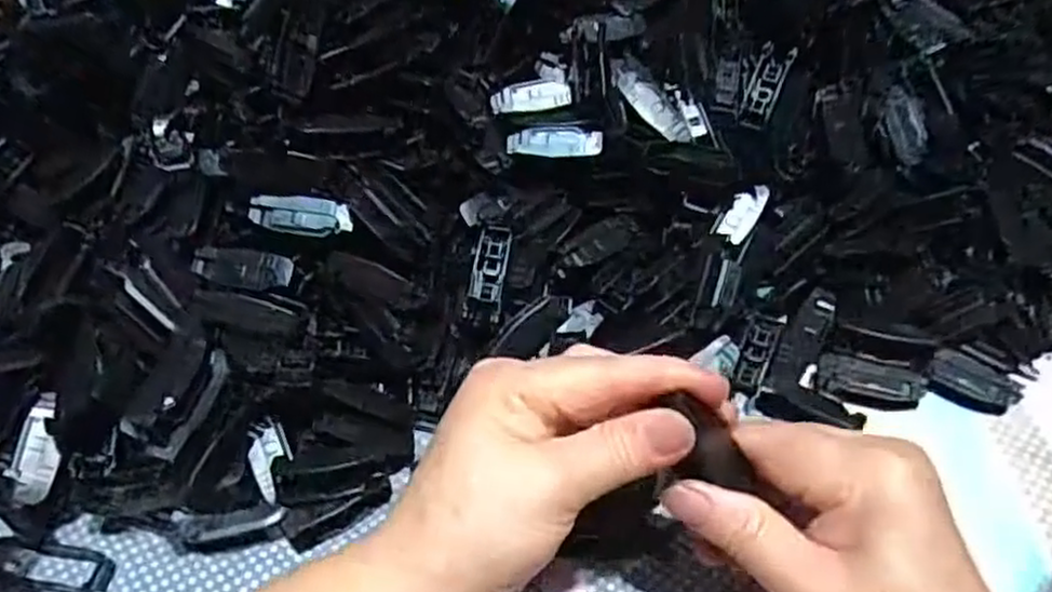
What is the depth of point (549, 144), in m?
0.391
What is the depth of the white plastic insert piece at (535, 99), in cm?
40.6
